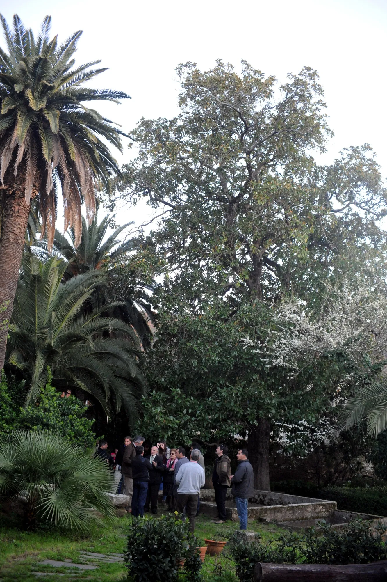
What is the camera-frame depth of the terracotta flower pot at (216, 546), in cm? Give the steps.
Edges: (204, 542), (226, 542)
Physical size parallel to the image plane ~ 33.3 cm
Apparent size = 226 - 204 = 22 px
Focal length ~ 530 px
Distance = focal length * physical size / apparent size = 530 * 33.3 / 22 = 802.2 cm
